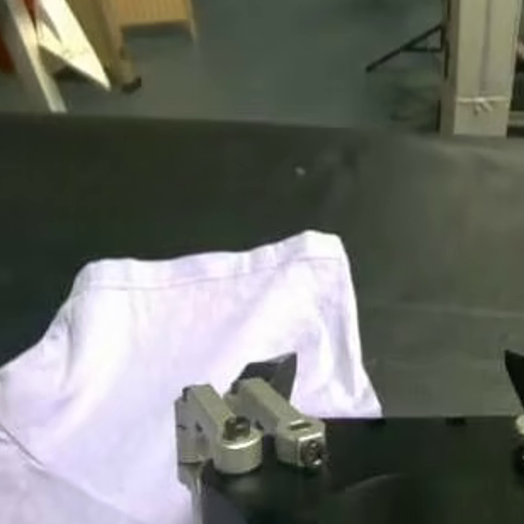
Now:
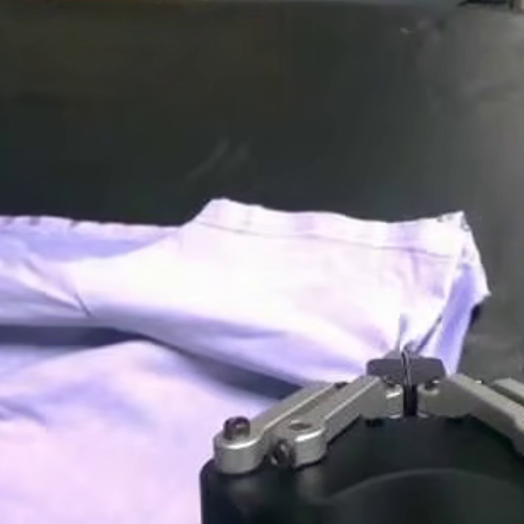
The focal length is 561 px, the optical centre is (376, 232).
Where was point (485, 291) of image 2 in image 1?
out of view
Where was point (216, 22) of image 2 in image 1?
[40, 155]
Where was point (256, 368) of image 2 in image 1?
out of view
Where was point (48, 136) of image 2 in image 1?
out of view
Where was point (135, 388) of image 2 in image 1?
out of view
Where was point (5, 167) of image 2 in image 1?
out of view
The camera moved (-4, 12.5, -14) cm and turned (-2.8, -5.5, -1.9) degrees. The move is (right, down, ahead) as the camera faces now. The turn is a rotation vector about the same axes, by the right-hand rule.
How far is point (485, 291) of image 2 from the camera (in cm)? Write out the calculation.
Same point in image 1: out of view, so can't triangulate
Depth by eye ~ 28.7 cm
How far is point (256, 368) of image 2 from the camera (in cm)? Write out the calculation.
Same point in image 1: out of view, so can't triangulate
Depth by eye ~ 25.8 cm
